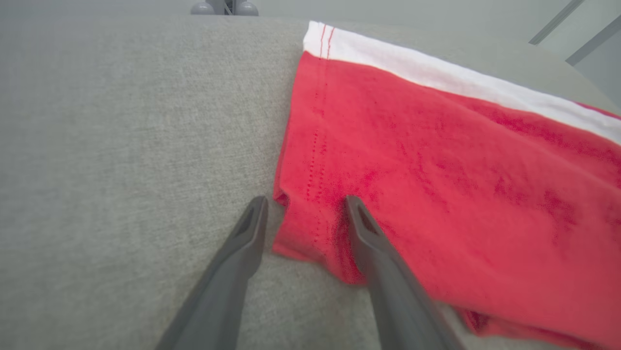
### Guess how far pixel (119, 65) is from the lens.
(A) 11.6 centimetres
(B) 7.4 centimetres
A

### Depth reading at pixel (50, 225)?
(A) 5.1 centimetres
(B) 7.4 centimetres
B

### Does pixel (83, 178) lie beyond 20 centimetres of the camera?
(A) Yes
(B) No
B

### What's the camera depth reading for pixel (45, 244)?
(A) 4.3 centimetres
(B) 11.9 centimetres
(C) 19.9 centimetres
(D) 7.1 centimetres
D

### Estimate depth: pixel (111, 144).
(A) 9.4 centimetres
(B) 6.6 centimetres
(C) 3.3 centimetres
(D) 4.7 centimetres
A

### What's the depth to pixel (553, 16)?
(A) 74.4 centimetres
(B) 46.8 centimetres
A

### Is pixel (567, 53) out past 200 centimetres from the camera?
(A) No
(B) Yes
A

